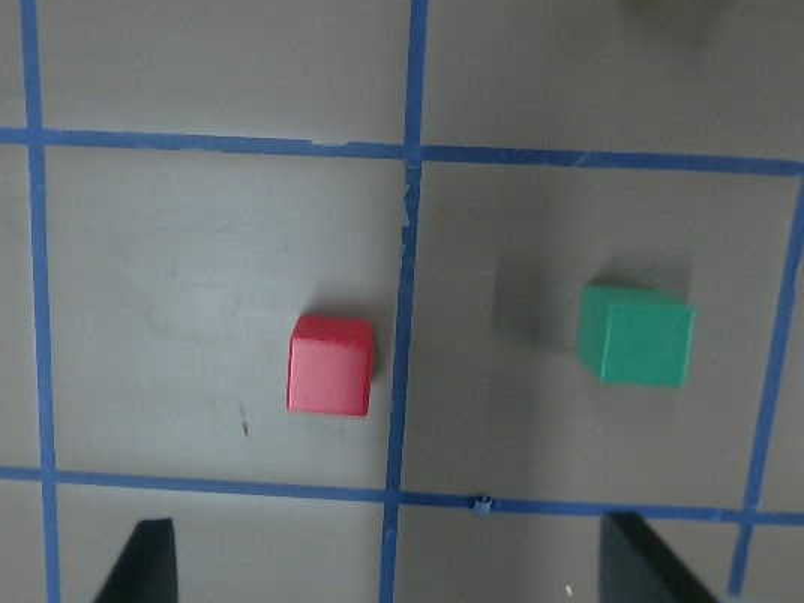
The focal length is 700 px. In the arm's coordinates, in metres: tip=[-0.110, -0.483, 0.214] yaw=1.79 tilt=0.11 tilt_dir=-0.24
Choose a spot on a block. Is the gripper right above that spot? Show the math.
Block: pixel (332, 348)
Going straight down, the gripper lands at: (372, 275)
Offset right in the image ≈ -0.024 m
Offset up in the image ≈ -0.034 m
Image right, in the arm's axes = (cos(yaw), sin(yaw)) = (cos(1.79), sin(1.79)) = (-0.217, 0.976)
Image up, in the arm's axes = (-sin(yaw), cos(yaw)) = (-0.976, -0.217)
Move = offset right × image right + offset up × image up = -0.024 × (-0.217, 0.976) + (-0.034) × (-0.976, -0.217) = (0.038, -0.016) m
New position = tip + move = (-0.110, -0.483) + (0.038, -0.016) = (-0.072, -0.499) m
Distance to move = √(0.038² + (-0.016)²) = 0.041 m
Lined up (within 0.02 m)? 0.041 ≥ 0.02, so no
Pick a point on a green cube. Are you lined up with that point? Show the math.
Green cube: pixel (635, 332)
Going straight down, the gripper lands at: (372, 275)
Offset right in the image ≈ 0.149 m
Offset up in the image ≈ -0.025 m
Image right, in the arm's axes = (cos(yaw), sin(yaw)) = (cos(1.79), sin(1.79)) = (-0.217, 0.976)
Image up, in the arm's axes = (-sin(yaw), cos(yaw)) = (-0.976, -0.217)
Move = offset right × image right + offset up × image up = 0.149 × (-0.217, 0.976) + (-0.025) × (-0.976, -0.217) = (-0.008, 0.151) m
New position = tip + move = (-0.110, -0.483) + (-0.008, 0.151) = (-0.118, -0.332) m
Distance to move = √((-0.008)² + 0.151²) = 0.151 m
Lined up (within 0.02 m)? 0.151 ≥ 0.02, so no
